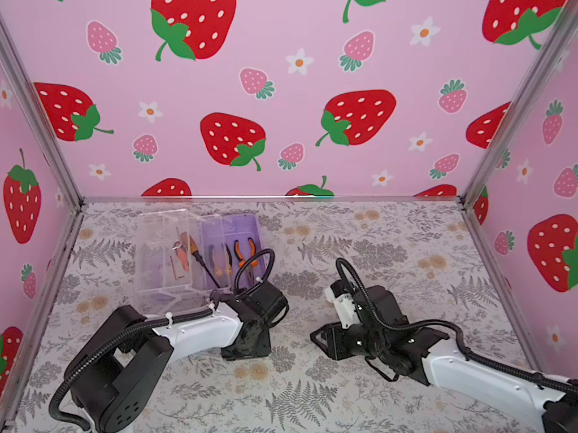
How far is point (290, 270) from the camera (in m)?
1.087
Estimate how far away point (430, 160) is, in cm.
117.8
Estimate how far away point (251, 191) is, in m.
1.256
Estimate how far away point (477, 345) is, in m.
0.951
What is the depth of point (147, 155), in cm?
116.2
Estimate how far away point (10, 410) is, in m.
0.885
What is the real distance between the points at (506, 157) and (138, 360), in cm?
109.1
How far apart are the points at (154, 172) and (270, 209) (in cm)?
35.7
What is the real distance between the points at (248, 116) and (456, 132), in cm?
55.9
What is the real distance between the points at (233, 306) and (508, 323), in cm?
72.0
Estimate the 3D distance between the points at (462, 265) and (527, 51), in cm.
52.3
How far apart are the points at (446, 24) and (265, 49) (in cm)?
39.6
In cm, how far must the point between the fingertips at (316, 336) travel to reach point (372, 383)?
16.3
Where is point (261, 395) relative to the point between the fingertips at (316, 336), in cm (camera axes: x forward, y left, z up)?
-0.1, 11.5, -12.6
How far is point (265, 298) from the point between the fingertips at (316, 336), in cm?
19.0
